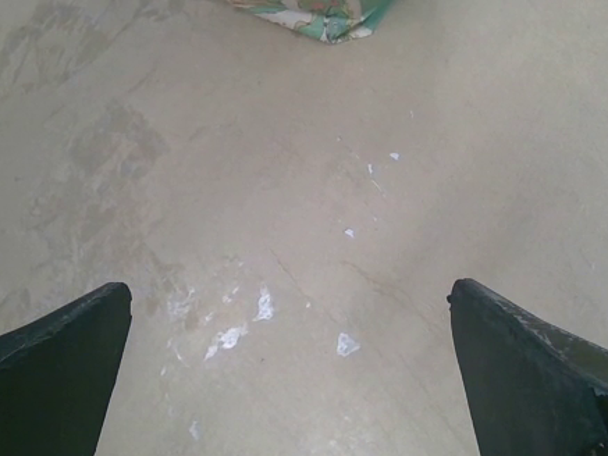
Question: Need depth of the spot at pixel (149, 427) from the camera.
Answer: approx. 42.9 cm

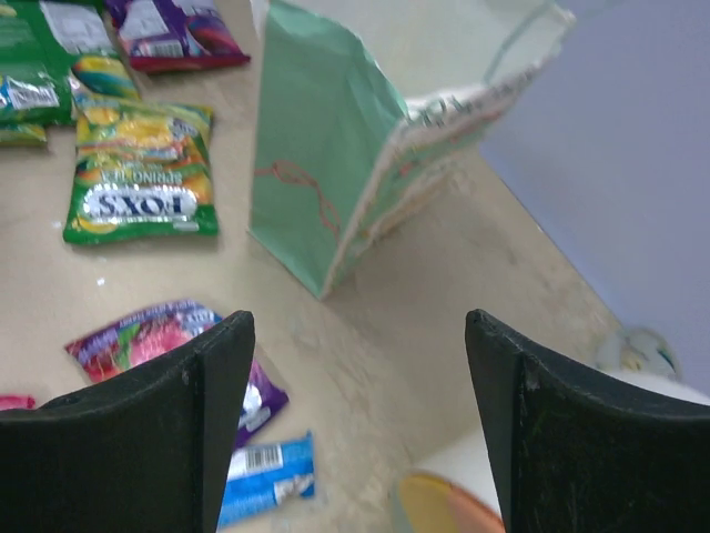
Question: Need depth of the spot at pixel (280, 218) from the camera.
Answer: approx. 39.7 cm

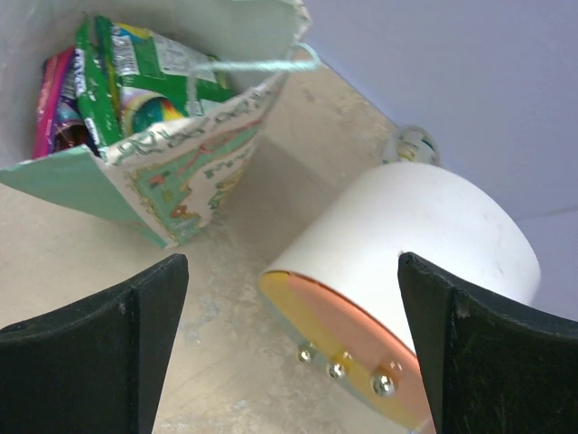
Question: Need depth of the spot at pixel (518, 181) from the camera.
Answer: approx. 60.3 cm

